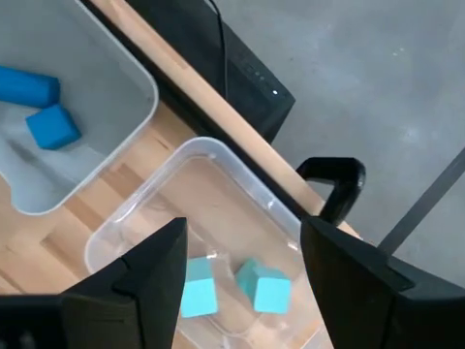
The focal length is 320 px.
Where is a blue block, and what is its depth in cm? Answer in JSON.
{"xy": [4, 83], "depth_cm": 26.8}
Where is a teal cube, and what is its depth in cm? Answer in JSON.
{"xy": [200, 304], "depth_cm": 26.2}
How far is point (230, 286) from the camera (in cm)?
33.6
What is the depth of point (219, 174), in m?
0.33
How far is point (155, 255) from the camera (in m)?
0.08
